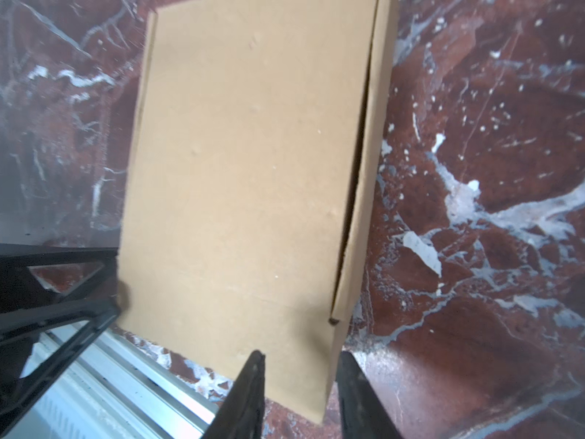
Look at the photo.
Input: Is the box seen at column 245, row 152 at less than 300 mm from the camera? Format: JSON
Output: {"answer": true}
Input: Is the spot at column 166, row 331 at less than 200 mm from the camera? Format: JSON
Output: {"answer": true}
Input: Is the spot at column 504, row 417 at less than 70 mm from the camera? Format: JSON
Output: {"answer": false}
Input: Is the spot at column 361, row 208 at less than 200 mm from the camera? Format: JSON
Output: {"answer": true}
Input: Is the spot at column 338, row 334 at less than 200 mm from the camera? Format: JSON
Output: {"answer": true}
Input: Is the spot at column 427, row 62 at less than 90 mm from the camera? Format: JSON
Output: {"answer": false}
